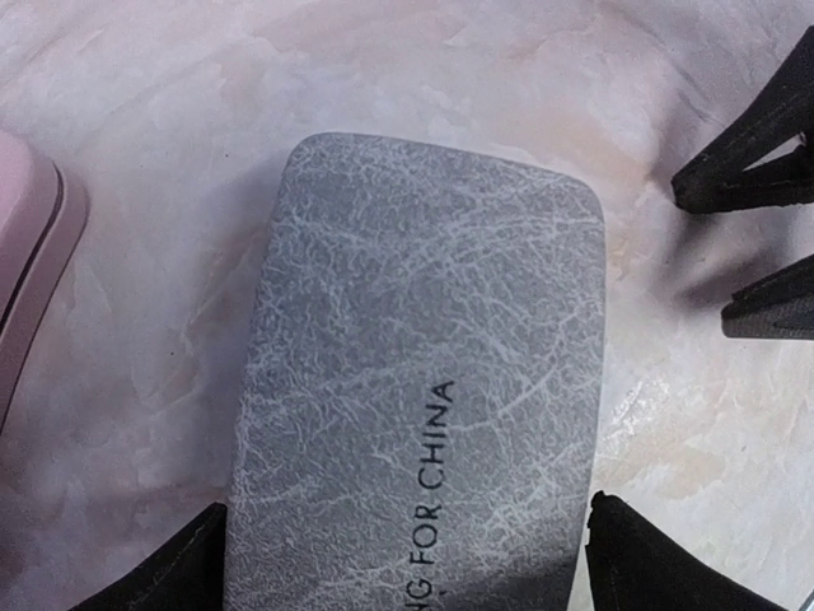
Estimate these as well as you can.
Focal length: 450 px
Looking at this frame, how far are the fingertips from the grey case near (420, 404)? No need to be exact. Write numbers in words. four centimetres
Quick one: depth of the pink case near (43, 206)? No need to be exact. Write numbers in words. eight centimetres
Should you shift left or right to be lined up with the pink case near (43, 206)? left
